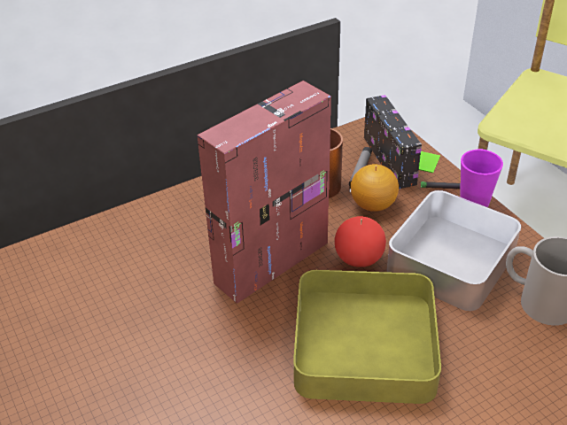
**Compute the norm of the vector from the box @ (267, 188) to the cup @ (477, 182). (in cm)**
About 39 centimetres apart.

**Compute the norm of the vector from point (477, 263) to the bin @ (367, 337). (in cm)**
About 24 centimetres apart.

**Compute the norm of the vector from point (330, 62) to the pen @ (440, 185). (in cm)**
About 45 centimetres apart.

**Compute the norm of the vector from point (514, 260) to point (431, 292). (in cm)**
About 19 centimetres apart.

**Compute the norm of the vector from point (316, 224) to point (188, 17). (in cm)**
About 275 centimetres apart.

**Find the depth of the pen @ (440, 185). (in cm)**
I'd estimate 142 centimetres.

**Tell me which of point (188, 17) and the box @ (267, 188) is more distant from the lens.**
Point (188, 17).

